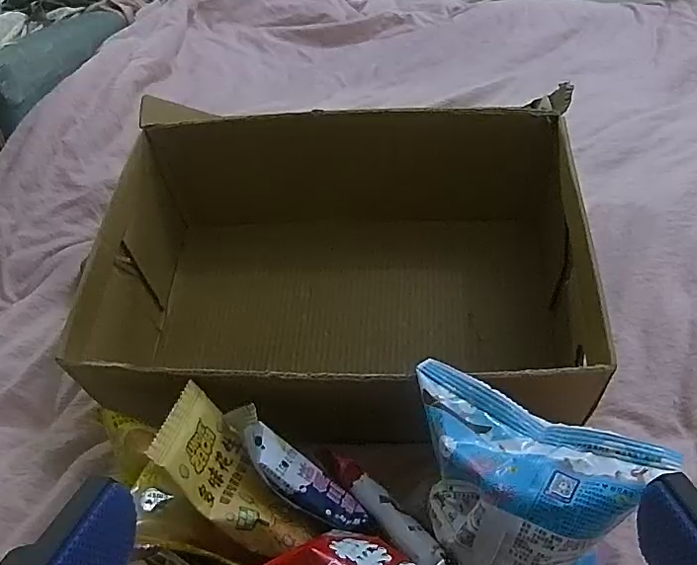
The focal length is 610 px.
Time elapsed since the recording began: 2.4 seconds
What's the z-distance of the spot at pixel (256,478) from the camera? (in cm) Answer in a sentence. The camera is 26.6 centimetres from the spot at pixel (256,478).
Estimate how far from the lens the light blue bag at (532,509) is. (in cm) Tell me briefly. Close to 20.5 centimetres.
Checking: how far is the spot at pixel (12,185) from my camera right now? (in cm) Answer in a sentence. The depth is 55.9 centimetres.
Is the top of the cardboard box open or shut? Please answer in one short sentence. The top of the cardboard box is open.
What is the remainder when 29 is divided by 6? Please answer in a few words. The remainder is 5
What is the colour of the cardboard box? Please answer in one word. Brown
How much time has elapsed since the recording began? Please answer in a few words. 2.4 seconds
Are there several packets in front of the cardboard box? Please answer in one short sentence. Yes, there are several packets in front of the box.
